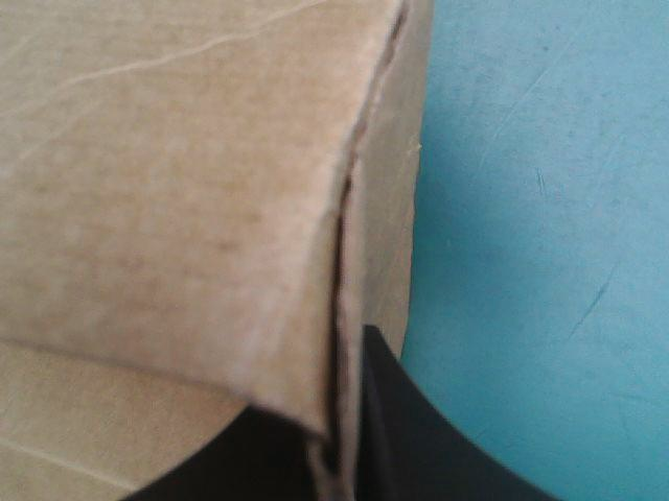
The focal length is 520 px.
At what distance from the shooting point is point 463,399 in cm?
23.8

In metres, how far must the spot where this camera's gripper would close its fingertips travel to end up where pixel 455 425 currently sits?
0.144

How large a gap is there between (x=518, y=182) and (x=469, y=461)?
0.175m

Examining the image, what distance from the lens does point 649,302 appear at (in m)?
0.216

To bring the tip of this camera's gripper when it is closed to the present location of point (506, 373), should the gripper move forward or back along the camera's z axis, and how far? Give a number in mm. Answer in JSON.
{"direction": "forward", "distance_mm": 110}

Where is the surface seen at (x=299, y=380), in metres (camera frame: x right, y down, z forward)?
(-0.006, 0.027, 0.091)

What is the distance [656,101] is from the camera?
0.209m

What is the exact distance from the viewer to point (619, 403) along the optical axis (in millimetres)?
222

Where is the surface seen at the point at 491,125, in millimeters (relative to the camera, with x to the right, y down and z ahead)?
(69, -44, 225)

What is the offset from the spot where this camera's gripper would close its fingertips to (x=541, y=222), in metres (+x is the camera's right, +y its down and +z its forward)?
(0.088, -0.034, 0.101)

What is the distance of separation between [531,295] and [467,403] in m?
0.058

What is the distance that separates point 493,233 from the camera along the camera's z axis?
22.9 cm

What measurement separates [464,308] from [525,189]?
0.194 ft

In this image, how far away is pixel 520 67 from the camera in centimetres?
22.0

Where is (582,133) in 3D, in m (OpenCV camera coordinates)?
(0.104, -0.039, 0.216)

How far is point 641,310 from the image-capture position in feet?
0.711

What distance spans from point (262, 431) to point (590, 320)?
0.621 ft

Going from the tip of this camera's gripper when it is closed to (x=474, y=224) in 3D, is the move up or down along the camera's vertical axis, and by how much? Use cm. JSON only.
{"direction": "up", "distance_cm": 3.3}

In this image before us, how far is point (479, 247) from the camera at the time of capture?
0.757ft

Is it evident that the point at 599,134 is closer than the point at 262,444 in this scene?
No

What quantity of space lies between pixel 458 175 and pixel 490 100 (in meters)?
0.035

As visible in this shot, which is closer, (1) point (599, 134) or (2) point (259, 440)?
(2) point (259, 440)

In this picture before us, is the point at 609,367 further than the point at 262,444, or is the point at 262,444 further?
the point at 609,367

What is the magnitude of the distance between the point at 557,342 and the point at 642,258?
0.162 feet

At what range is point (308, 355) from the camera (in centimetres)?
10.0
